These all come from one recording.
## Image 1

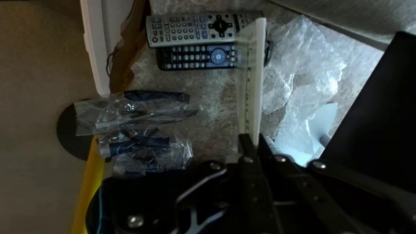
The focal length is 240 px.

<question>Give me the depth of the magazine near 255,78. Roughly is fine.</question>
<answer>156 mm</answer>
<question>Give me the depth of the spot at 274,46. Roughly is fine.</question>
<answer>440 mm</answer>
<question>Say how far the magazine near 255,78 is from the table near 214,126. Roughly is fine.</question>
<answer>373 mm</answer>
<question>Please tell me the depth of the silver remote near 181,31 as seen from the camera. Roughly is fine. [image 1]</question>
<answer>357 mm</answer>
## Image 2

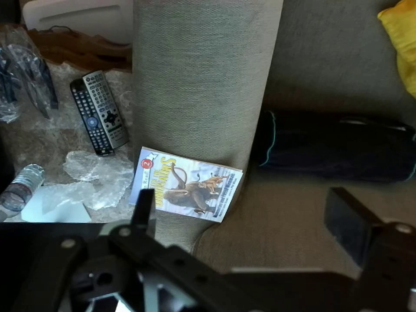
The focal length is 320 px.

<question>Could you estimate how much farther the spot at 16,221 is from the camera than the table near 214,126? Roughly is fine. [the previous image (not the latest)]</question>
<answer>698 mm</answer>
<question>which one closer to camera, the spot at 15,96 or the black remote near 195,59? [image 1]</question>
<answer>the black remote near 195,59</answer>
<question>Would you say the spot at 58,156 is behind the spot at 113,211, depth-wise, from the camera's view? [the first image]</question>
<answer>yep</answer>
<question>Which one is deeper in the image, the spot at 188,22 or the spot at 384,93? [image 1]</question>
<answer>the spot at 384,93</answer>
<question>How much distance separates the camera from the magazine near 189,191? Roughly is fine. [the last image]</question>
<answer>745 mm</answer>
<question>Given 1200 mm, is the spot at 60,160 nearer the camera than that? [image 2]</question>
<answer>yep</answer>
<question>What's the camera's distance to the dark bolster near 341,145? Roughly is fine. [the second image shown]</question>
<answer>843 mm</answer>
